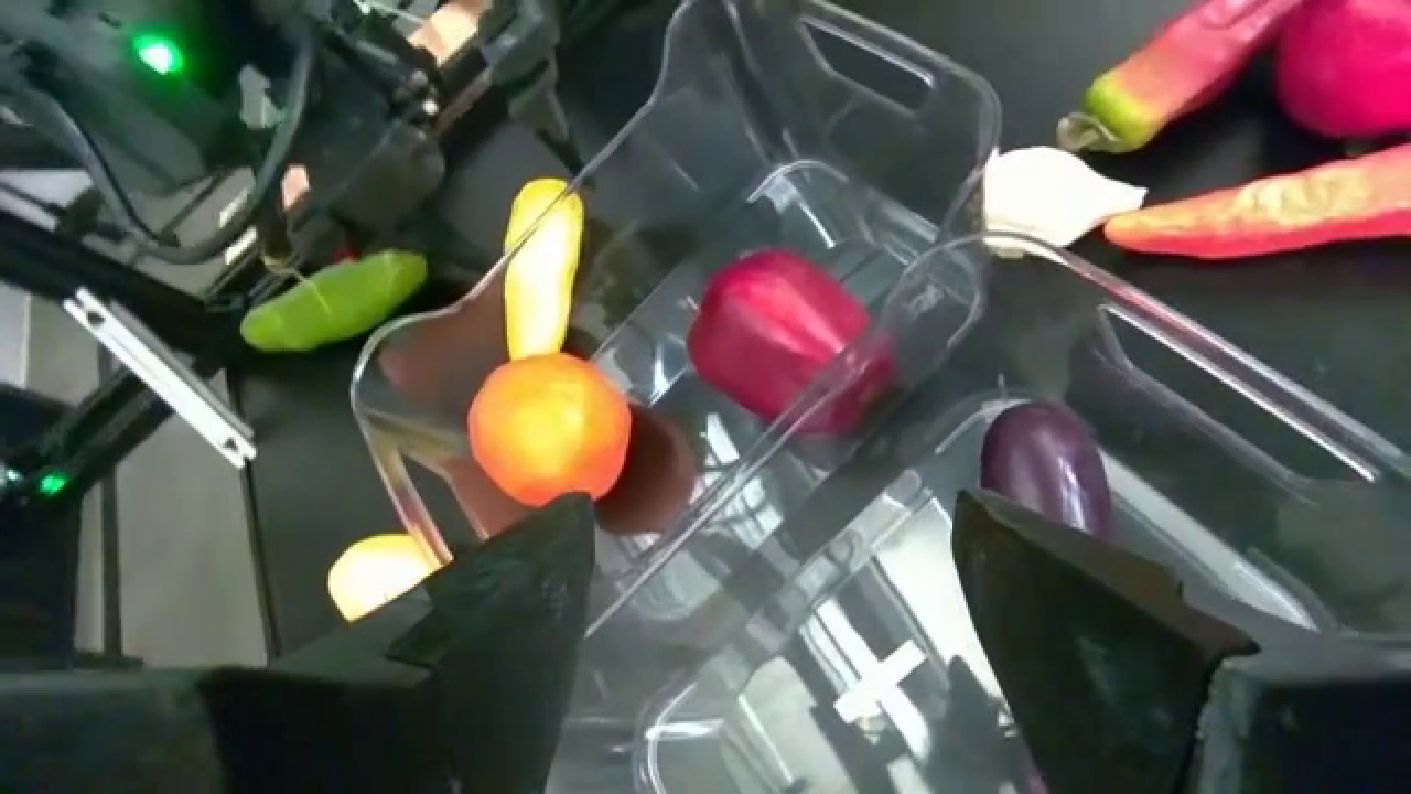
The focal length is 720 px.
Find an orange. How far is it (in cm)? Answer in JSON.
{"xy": [552, 415], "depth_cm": 32.2}
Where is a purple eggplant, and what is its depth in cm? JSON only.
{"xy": [1041, 459], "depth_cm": 25.2}
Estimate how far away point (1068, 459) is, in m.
0.250
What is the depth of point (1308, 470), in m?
0.188
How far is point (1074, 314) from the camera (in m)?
0.222
